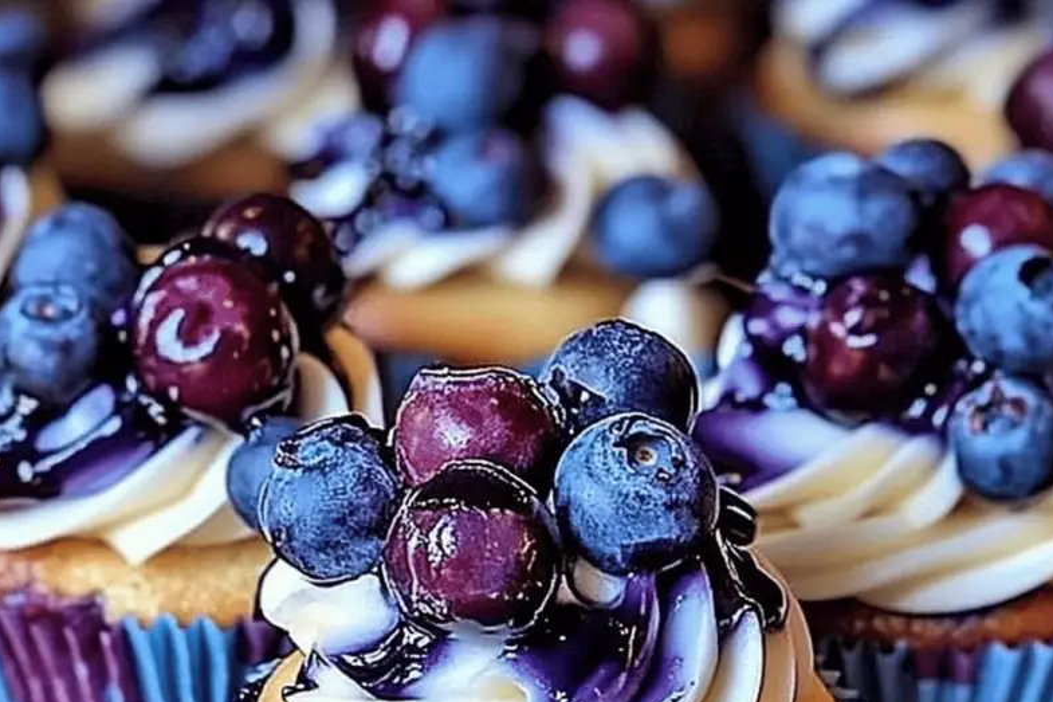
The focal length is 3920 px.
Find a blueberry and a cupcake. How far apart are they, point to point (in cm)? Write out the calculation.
Blueberry: at (329, 499), depth ≈ 41.7 cm
Cupcake: at (126, 493), depth ≈ 47.9 cm
Difference in the image plane ≈ 2.8 cm
Depth difference = 47.9 - 41.7 = 6.2 cm
Distance = √(difference in the image plane² + depth difference²) = √(2.8² + 6.2²) = 6.8 cm
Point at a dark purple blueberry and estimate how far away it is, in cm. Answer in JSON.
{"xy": [211, 334], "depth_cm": 46.3}
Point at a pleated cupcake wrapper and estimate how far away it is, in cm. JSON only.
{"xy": [102, 699], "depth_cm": 49.3}
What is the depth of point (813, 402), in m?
0.479
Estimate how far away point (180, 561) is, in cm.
48.7
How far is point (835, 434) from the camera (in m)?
0.480
